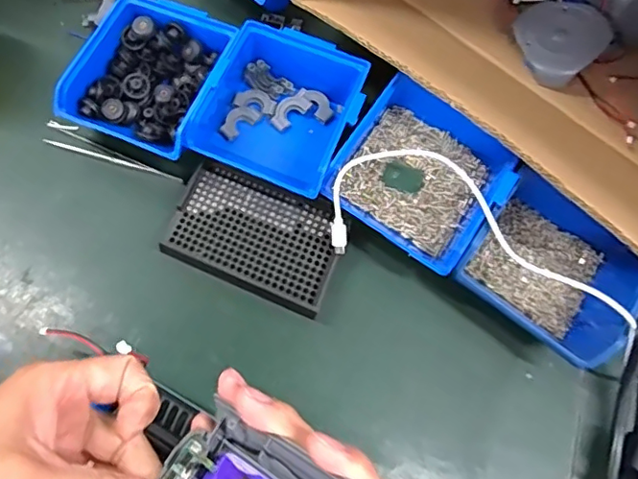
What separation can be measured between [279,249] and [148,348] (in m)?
0.129

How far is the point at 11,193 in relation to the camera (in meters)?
0.445

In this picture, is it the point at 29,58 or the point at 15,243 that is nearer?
the point at 15,243

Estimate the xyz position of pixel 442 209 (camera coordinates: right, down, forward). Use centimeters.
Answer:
(9.7, -2.9, 46.9)

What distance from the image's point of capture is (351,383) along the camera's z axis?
0.438m

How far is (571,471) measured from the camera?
0.448 meters

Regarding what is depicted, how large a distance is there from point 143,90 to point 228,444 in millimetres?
314

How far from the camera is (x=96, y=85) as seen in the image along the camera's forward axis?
0.438 m

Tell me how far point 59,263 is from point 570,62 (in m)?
0.468

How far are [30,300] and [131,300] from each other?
0.079 metres

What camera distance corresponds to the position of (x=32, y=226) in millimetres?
436

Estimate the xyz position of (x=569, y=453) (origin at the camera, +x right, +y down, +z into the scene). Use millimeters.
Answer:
(171, 144, 450)

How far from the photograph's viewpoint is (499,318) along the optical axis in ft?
1.528

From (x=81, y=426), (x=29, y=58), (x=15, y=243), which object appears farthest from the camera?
(x=29, y=58)

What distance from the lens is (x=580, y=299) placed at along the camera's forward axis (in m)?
0.473

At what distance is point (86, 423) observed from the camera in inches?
11.35

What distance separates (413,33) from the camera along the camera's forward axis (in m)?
0.476

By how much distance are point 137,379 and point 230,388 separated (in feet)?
0.184

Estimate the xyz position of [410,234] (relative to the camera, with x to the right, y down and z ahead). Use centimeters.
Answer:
(6.8, -0.9, 45.5)

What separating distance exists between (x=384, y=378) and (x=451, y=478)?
7.4 cm

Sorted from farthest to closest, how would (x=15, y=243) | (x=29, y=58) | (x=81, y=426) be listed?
(x=29, y=58)
(x=15, y=243)
(x=81, y=426)

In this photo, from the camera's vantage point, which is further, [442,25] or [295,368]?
[442,25]

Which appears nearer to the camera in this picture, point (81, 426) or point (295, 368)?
point (81, 426)
